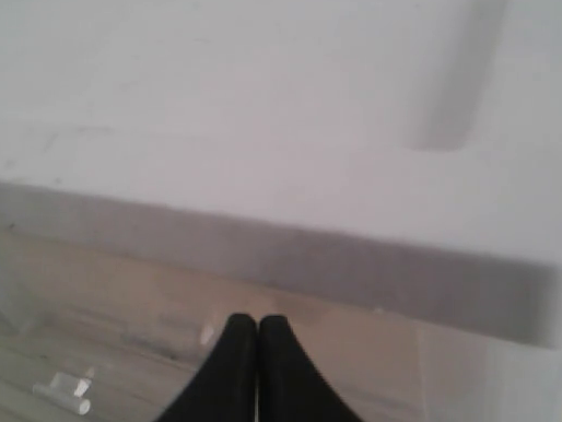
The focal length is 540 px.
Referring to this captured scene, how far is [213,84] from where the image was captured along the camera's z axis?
0.13 meters

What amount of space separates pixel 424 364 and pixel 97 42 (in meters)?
0.13

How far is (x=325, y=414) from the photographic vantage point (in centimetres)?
7.7

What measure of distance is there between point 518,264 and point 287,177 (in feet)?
0.12

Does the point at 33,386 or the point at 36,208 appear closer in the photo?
the point at 36,208

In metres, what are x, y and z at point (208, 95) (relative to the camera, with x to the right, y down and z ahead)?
(-0.017, -0.027, 0.126)

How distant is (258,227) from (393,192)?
0.02m

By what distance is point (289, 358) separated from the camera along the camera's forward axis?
0.09m

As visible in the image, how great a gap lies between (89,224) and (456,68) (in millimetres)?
80

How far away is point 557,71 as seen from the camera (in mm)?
93

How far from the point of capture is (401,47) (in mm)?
118

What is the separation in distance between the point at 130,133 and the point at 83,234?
0.077 ft

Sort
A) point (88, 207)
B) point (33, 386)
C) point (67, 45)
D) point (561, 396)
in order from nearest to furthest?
point (88, 207)
point (67, 45)
point (33, 386)
point (561, 396)

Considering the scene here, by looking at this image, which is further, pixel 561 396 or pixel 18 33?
pixel 561 396

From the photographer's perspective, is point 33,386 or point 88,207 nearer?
point 88,207

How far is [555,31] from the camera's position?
0.332 ft

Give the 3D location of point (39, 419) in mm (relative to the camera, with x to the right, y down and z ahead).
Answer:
(-152, 132, 341)

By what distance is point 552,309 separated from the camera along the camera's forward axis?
71 mm

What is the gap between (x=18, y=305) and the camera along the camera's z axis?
192 millimetres

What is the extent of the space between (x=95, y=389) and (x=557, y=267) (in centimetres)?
20.1

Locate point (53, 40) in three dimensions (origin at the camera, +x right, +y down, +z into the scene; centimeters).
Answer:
(-7.5, -5.6, 17.6)

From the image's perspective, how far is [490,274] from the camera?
2.83 inches

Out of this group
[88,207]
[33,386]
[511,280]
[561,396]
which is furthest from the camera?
[561,396]
